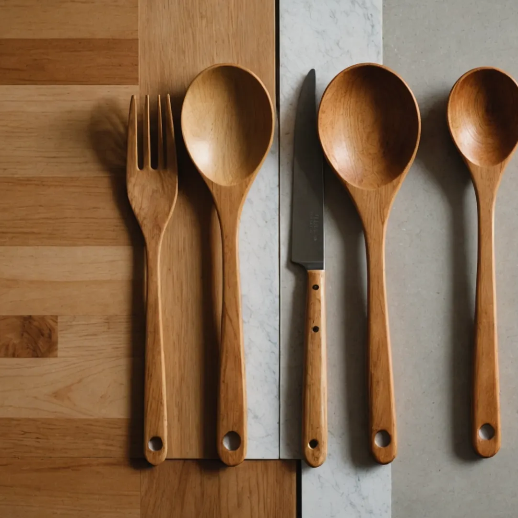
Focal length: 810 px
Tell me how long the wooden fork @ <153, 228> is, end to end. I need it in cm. ~27.2 centimetres.
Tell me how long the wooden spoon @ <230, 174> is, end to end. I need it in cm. ~30.0 centimetres.
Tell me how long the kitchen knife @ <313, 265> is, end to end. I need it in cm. ~29.6 centimetres.
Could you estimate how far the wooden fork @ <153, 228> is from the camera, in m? ~0.607 metres.
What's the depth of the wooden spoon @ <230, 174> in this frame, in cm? ~60.9 centimetres.
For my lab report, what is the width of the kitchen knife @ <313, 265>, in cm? ~2.3 centimetres.
